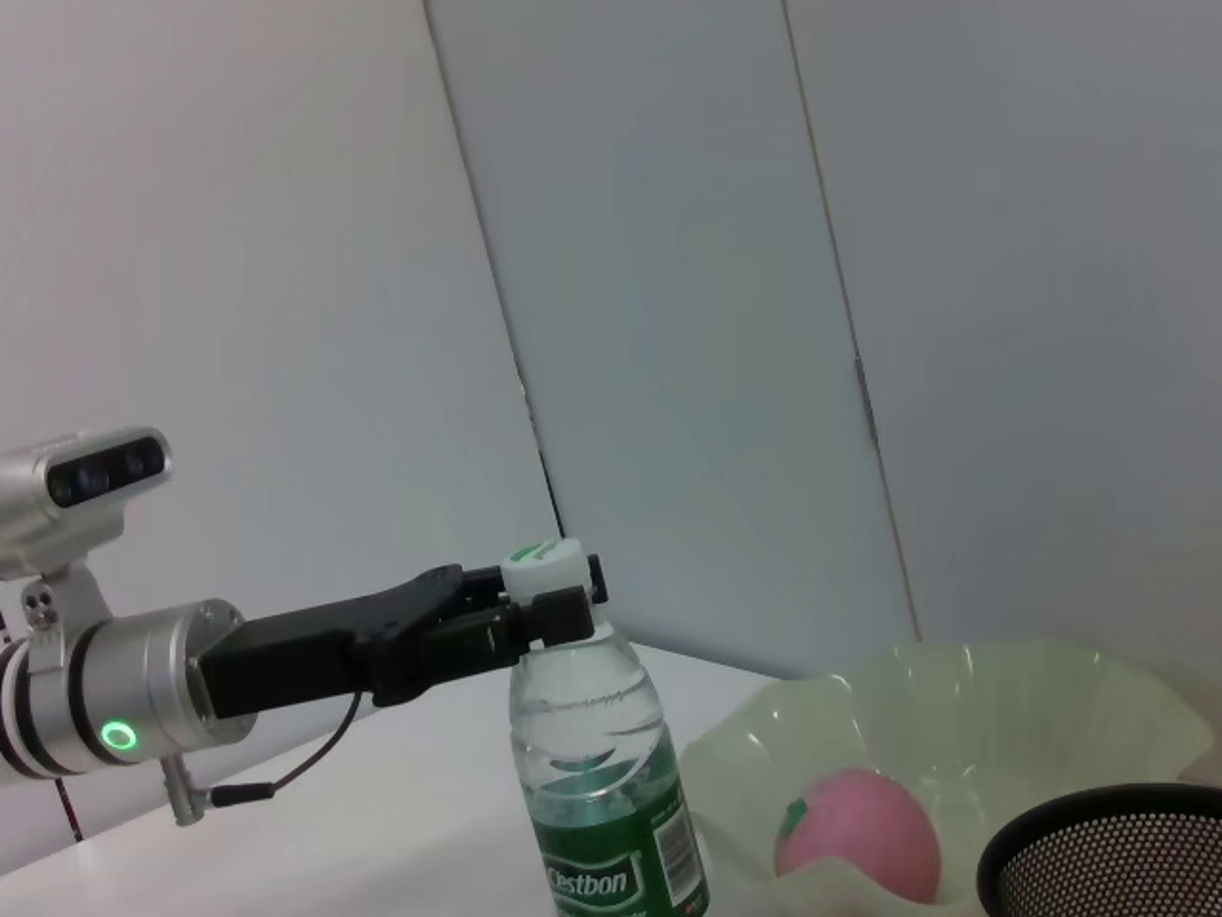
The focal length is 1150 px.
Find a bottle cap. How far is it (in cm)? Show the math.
Pixel: (548, 564)
Endpoints: (502, 577), (587, 565)
Size in pixels = √((587 − 502)² + (577 − 565)²) = 86 px
True size ≈ 3.2 cm
Depth = focal length × true size ÷ size in pixels = 1150 × 3.2 ÷ 86 = 42.8 cm
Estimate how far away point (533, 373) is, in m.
0.944
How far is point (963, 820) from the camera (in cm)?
51.5
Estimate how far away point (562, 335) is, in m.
0.882
